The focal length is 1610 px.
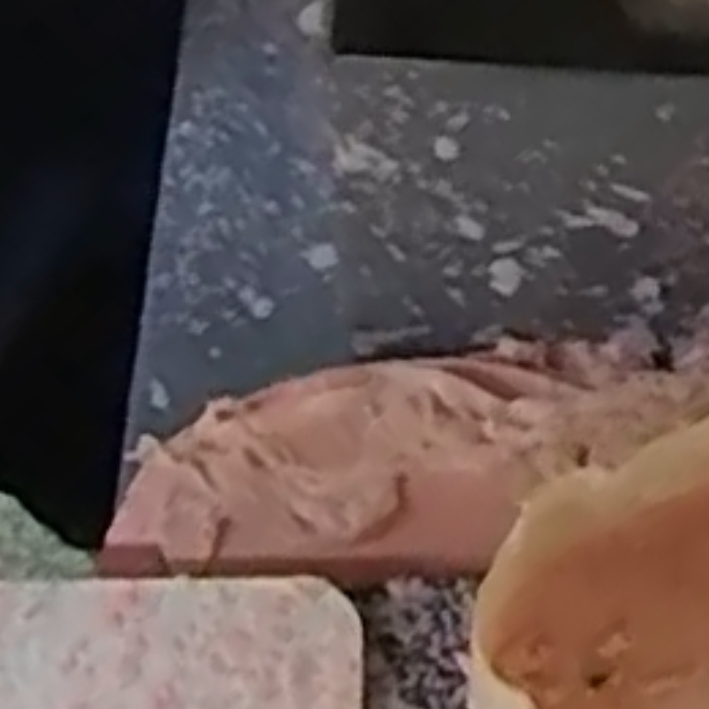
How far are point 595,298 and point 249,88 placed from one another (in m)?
0.11

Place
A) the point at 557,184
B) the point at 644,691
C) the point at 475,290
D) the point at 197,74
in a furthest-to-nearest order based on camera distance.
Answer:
the point at 197,74
the point at 475,290
the point at 557,184
the point at 644,691

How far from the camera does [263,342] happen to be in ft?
1.13

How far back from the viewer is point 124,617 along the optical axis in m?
0.27

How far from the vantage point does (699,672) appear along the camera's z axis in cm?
24.2

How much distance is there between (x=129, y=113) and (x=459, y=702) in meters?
0.35

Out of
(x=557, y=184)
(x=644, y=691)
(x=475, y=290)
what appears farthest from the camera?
(x=475, y=290)

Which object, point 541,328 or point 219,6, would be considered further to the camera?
point 219,6

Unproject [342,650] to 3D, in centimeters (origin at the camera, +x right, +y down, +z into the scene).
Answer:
(-0.2, 4.8, 26.2)

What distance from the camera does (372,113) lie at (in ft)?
0.84

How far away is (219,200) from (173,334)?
0.04m

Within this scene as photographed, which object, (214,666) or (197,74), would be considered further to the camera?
(197,74)

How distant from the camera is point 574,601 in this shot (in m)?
0.25

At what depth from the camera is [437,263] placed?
0.29 m

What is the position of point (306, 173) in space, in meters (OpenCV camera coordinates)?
(-0.010, -0.041, 0.365)

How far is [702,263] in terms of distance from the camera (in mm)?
287

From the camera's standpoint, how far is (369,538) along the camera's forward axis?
289 millimetres

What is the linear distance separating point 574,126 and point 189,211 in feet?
0.42

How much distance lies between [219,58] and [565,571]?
0.586 feet

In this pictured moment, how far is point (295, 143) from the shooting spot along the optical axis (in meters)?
0.37

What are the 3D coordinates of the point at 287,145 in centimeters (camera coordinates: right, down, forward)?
(-1.5, -4.7, 36.9)

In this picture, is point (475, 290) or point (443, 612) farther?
point (475, 290)

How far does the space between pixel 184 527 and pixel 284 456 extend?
22 mm
